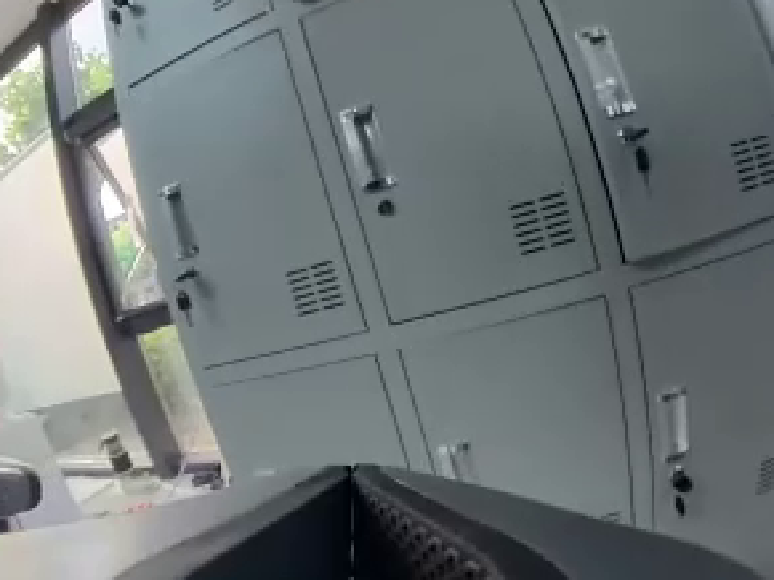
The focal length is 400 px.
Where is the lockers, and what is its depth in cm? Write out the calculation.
Position in the image: (450, 142)
Edge pixels: (351, 166), (555, 106)
Apparent span = √((555 - 351)² + (166 - 106)²) = 213 px
Physical span ≈ 25.3 cm
Distance = focal length · physical span / apparent span = 400 · 25.3 / 213 = 47.5 cm
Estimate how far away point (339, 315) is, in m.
0.506
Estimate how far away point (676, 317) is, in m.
0.420
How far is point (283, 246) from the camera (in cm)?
50.9
